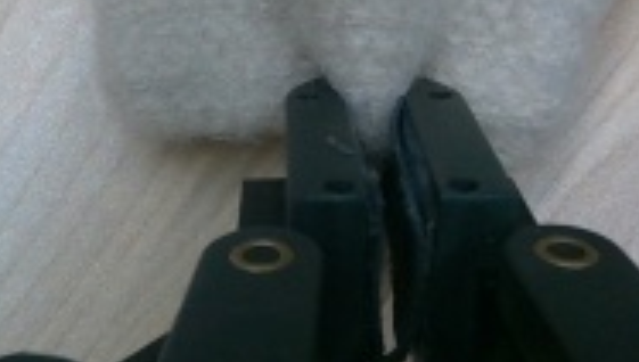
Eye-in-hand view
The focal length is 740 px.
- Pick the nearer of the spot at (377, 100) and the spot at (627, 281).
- the spot at (627, 281)
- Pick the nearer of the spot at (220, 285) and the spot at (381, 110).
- the spot at (220, 285)
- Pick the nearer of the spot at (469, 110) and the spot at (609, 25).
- the spot at (469, 110)
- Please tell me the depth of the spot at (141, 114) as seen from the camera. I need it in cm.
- 10.7 cm
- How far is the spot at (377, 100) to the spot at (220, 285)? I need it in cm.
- 3.8 cm
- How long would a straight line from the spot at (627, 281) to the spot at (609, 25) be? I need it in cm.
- 6.1 cm
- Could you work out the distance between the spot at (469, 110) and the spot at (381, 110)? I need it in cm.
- 1.2 cm
